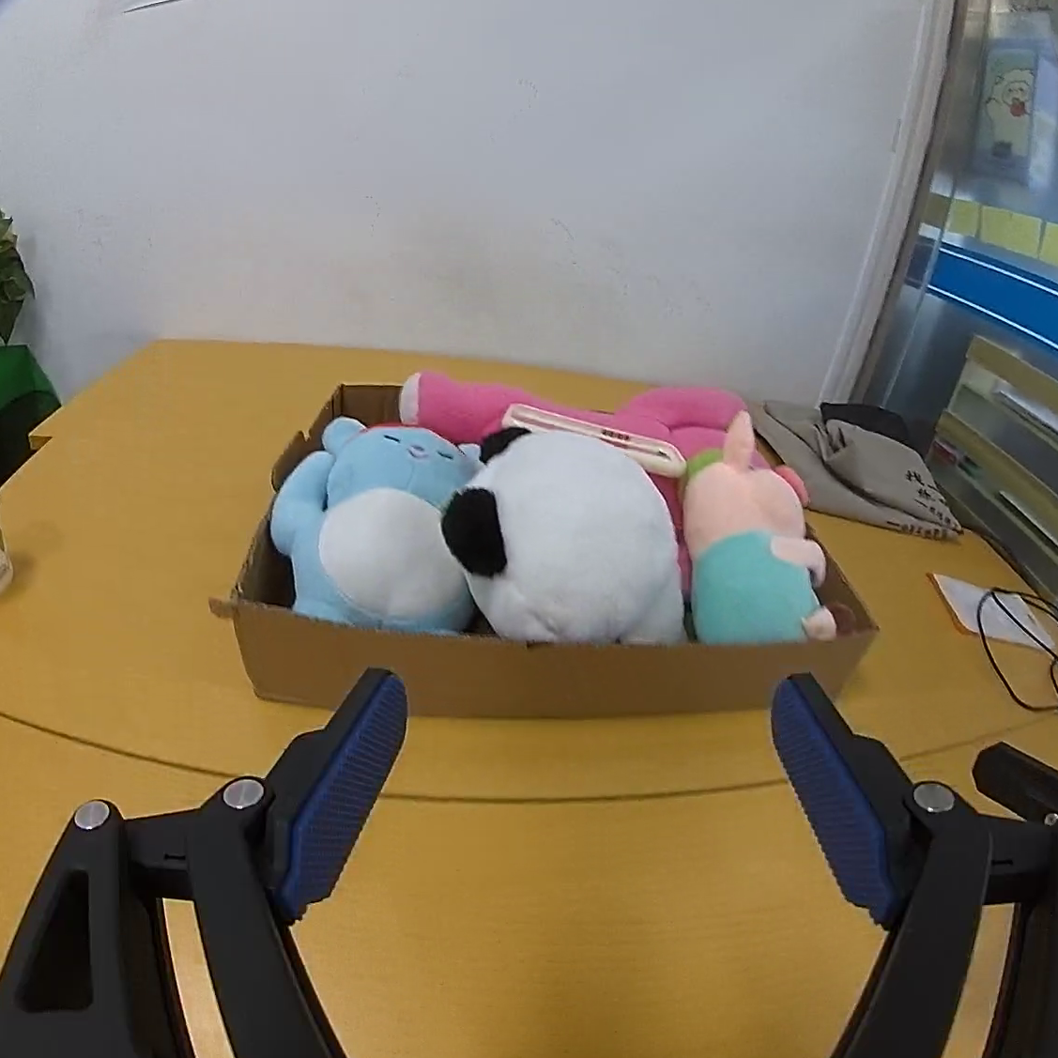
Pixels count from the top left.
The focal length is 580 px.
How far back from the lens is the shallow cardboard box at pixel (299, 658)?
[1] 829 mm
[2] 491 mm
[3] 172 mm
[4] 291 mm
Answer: 4
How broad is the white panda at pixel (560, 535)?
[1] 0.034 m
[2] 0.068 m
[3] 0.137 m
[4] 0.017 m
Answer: 3
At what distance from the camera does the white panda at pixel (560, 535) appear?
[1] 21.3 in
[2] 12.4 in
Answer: 2
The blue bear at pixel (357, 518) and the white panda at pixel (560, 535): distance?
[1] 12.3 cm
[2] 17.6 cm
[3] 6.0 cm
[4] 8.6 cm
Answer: 1
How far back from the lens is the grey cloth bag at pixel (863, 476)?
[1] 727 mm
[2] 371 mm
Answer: 1
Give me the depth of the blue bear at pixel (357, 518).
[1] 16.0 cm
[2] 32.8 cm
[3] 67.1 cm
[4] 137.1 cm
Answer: 2
